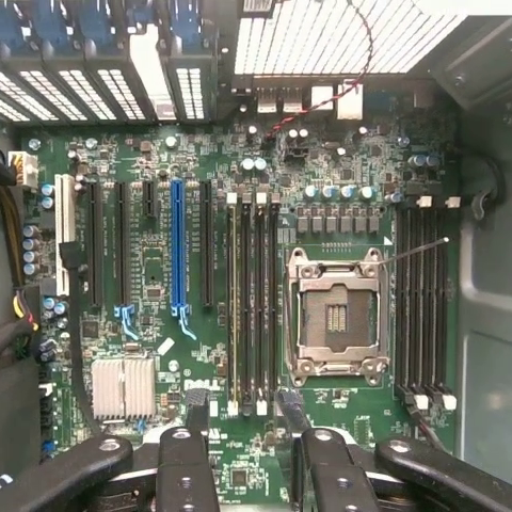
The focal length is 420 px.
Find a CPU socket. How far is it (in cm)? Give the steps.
Location: (337, 304)
Endpoints: (337, 261), (337, 376)
Size in pixels = 376 − 261 = 115 px
Physical size ≈ 8.4 cm
Distance from the camera = focal length × physical size / size in pixels = 420 × 8.4 / 115 = 30.7 cm
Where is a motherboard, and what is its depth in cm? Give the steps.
Location: (246, 274)
Endpoints: (43, 328), (455, 283)
Size in pixels = √((455 − 43)² + (328 − 283)²) = 414 px
Physical size ≈ 31.0 cm
Distance from the camera = focal length × physical size / size in pixels = 420 × 31.0 / 414 = 31.4 cm
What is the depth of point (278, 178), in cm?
30.9
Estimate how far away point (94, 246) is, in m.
0.305
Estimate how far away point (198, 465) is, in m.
0.089
